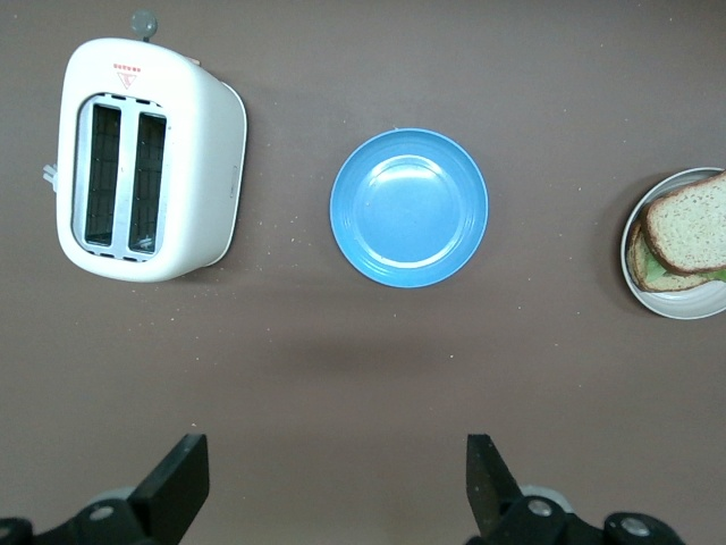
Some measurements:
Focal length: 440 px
<question>Is it point (11,436) or point (64,24) that's closer to the camera?</question>
<answer>Should be point (64,24).</answer>
<question>Which one is closer to the lens, point (219,478) or point (250,149), in this image?</question>
<answer>Point (250,149) is the nearer one.</answer>
<question>In three-dimensional space, how far apart are point (64,24) and point (351,263)?</question>
<answer>~0.451 metres</answer>
<question>What's the depth to point (521,379)?</question>
<answer>0.622 metres from the camera.</answer>
<question>What's the spatial distance between point (219,478) and point (542,97)?</question>
<answer>It's about 0.691 metres.</answer>
<question>How far is point (250,149) away from point (11,436)?</question>
<answer>I get 0.538 metres.</answer>
<question>Where along the depth axis is point (542,97), counting from the camera?</question>
<answer>0.549 metres, roughly.</answer>
